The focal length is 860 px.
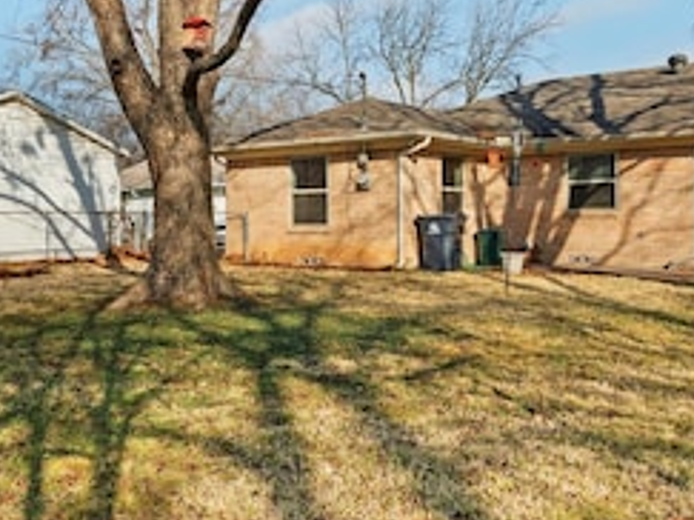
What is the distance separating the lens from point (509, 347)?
7435 mm

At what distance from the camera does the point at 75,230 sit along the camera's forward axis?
20.1 m

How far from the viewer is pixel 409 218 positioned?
15.0 m

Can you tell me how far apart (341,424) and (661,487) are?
1673 millimetres

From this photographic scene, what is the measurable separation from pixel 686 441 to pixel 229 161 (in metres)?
13.1

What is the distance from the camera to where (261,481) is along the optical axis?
3.92 m

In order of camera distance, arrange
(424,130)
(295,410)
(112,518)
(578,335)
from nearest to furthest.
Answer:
1. (112,518)
2. (295,410)
3. (578,335)
4. (424,130)

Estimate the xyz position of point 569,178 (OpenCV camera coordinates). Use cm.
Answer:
(396, -150, 1611)

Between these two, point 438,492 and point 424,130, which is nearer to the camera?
point 438,492

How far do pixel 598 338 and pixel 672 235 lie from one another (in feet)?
26.6

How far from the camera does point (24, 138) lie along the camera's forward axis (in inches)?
749

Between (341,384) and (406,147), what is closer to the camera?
(341,384)

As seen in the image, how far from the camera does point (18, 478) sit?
3.87 metres

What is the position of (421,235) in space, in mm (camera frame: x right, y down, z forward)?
(1206, -431, 14897)

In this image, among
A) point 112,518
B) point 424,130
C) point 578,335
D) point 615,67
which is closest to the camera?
point 112,518

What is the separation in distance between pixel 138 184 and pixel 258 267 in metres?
18.1

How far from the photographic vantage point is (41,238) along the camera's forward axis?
19.4m

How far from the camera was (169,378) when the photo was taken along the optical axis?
6019 millimetres

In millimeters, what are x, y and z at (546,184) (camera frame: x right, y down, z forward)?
(3614, -1421, 16357)

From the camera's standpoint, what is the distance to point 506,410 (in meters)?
5.31

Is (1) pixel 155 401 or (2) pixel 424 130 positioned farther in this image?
(2) pixel 424 130

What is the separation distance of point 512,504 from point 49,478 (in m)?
2.06

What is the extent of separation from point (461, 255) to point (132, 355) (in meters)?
9.58
